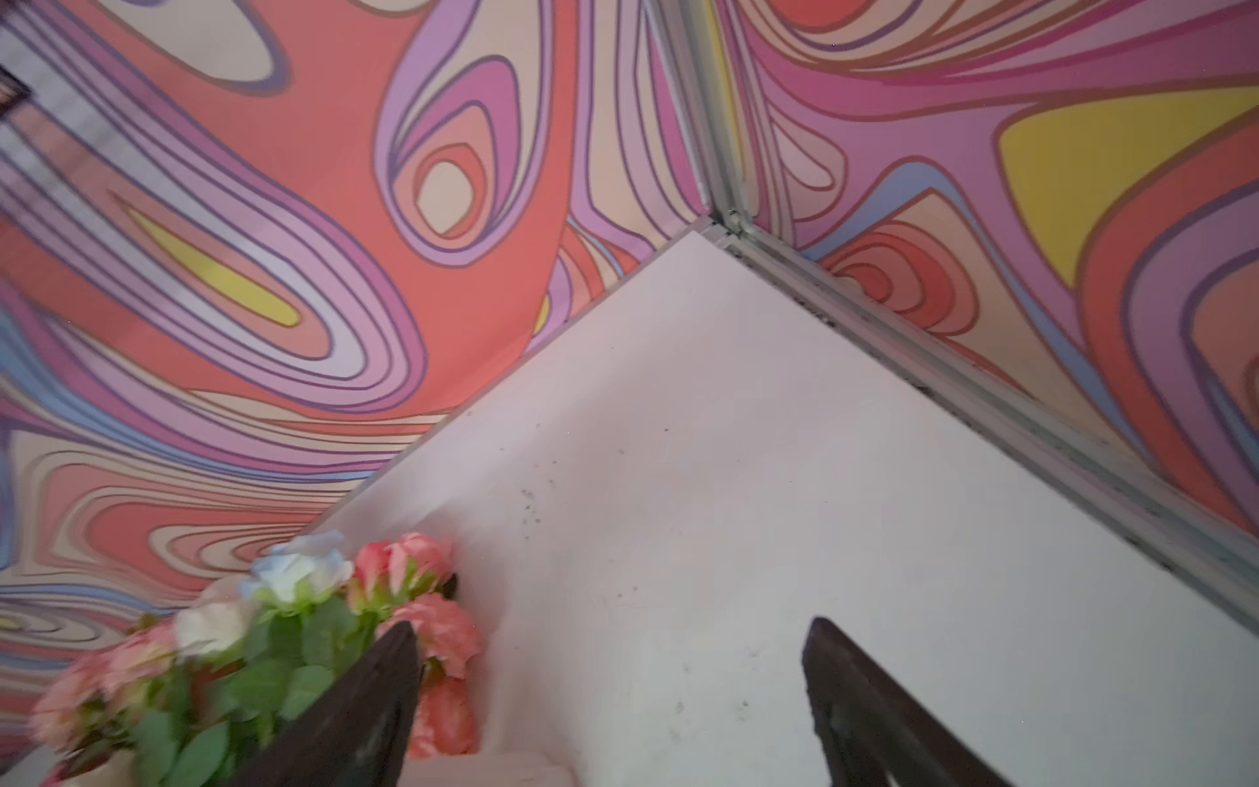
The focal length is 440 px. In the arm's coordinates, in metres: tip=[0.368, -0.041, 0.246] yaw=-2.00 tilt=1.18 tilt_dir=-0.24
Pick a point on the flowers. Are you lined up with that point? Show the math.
Flowers: at (299, 612)
Going straight down, the gripper lands at: (774, 726)
Error right in the image ≈ -0.373 m
Error up in the image ≈ 0.079 m
Image right, in the arm's axes = (cos(yaw), sin(yaw)) = (cos(-2.00), sin(-2.00)) = (-0.416, -0.909)
Image up, in the arm's axes = (-sin(yaw), cos(yaw)) = (0.909, -0.416)
Move = error right × image right + error up × image up = -0.373 × (-0.416, -0.909) + 0.079 × (0.909, -0.416) = (0.227, 0.306) m
New position = tip + move = (0.368, -0.041) + (0.227, 0.306) = (0.595, 0.265) m
Distance to move = √(0.227² + 0.306²) = 0.381 m
Lined up (within 0.02 m)? 0.381 ≥ 0.02, so no
